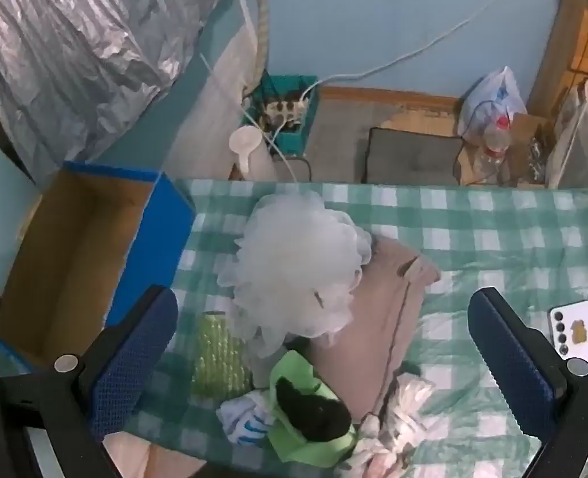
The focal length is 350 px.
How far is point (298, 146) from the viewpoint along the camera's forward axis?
136.0 cm

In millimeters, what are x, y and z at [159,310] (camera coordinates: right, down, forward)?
(-40, 22, 99)

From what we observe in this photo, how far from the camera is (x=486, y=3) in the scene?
883mm

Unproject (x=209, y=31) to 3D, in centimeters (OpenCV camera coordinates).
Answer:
(-29.9, -68.2, 101.2)

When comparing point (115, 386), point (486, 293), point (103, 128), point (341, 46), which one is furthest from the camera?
point (341, 46)

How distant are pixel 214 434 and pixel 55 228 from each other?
0.393m

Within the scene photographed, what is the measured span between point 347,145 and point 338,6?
56.1cm

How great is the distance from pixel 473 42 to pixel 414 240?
1076 mm

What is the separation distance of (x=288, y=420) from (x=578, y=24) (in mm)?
1241

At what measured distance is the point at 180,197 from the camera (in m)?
0.464

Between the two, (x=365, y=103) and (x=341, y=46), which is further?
(x=365, y=103)

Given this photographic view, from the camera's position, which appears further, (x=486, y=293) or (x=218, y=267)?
(x=218, y=267)

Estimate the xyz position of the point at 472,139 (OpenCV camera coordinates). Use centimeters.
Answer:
(67.2, -36.1, 117.5)

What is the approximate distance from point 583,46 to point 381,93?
34.88 inches

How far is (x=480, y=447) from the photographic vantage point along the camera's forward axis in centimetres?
31.0

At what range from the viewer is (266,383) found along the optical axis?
364 mm

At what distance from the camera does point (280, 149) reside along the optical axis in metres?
1.350

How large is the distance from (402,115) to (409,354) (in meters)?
1.267

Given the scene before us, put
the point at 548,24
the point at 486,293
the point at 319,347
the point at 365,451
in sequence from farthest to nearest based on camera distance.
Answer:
1. the point at 548,24
2. the point at 319,347
3. the point at 365,451
4. the point at 486,293

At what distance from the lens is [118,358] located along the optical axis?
76 mm

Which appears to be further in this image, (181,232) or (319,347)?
(181,232)

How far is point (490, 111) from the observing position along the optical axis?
3.483 ft

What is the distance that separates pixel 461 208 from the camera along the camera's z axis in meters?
0.439
